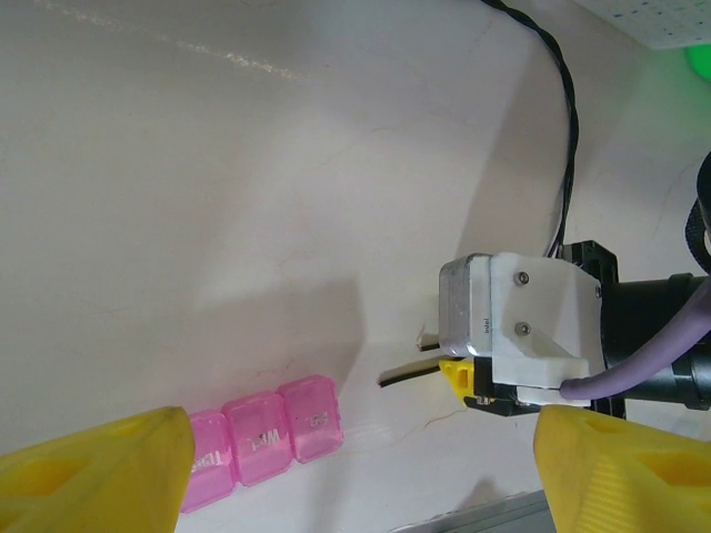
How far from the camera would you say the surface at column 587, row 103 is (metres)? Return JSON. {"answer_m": 0.369}
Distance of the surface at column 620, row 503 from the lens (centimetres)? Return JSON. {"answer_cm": 6.5}
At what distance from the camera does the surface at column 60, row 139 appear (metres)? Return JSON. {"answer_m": 0.188}
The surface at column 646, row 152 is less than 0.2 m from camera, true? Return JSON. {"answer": false}
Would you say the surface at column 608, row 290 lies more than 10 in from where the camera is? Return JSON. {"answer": false}
